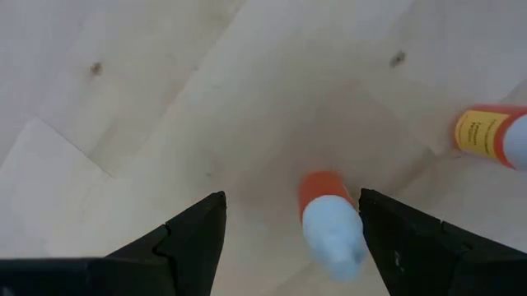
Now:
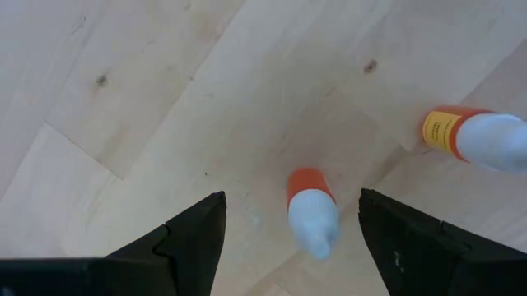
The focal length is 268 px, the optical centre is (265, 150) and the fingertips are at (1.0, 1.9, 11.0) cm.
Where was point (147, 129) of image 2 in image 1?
[144, 124]
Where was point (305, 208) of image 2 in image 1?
[324, 217]
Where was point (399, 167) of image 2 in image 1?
[427, 173]
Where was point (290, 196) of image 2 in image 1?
[304, 203]
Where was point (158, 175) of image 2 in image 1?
[154, 175]
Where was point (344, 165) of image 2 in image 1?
[364, 169]
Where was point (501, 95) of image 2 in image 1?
out of view
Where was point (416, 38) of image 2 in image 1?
[450, 29]
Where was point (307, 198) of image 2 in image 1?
[325, 206]
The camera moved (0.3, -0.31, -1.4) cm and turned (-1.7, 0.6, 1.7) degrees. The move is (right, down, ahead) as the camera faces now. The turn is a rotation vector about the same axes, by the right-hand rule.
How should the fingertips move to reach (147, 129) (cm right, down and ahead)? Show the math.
In image 1: (144, 124)
Lens distortion: small
With the camera's turn undone = (144, 124) rotated by (1.7, -0.6, -1.7) degrees = (139, 119)
Disparity in y = 119 - 129 = -10 px
Pixels from centre = 119 - 150 = -31 px
Depth = (focal length * move down - pixels from centre * move ahead) / disparity = (268 * (-0.31) - (-31) * (-1.4)) / (-10) = (-83.08 - 43.4) / (-10) = -126.48 / (-10) = 12.6 cm
Right of the camera = (x - centre x) * depth / focal length = (147 - 265) * 12.6 / 268 = -5.5 cm
Down from the camera = (y - centre y) * depth / focal length = (129 - 150) * 12.6 / 268 = -1.0 cm
From the fingertips = (right, down, depth) - fingertips = (-5.5, -1.0, 12.6) - (1.0, 1.9, 11.0) = (-6.5, -2.9, 1.6) cm
Between the fingers? no
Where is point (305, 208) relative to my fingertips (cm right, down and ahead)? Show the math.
In image 1: (324, 217)
Lens distortion: small
With the camera's turn undone = (324, 217) rotated by (1.7, -0.6, -1.7) degrees = (322, 207)
Disparity in x = 322 - 305 = 17 px
Pixels from centre = 322 - 265 = 57 px
Depth = (focal length * move right - pixels from centre * move ahead) / disparity = (268 * 0.3 - 57 * (-1.4)) / 17 = (80.4 - (-79.8)) / 17 = 160.2 / 17 = 9.4 cm
Right of the camera = (x - centre x) * depth / focal length = (305 - 265) * 9.4 / 268 = 1.4 cm
Down from the camera = (y - centre y) * depth / focal length = (208 - 150) * 9.4 / 268 = 2.0 cm
From the fingertips = (right, down, depth) - fingertips = (1.4, 2.0, 9.4) - (1.0, 1.9, 11.0) = (0.4, 0.1, -1.6) cm
Between the fingers? yes
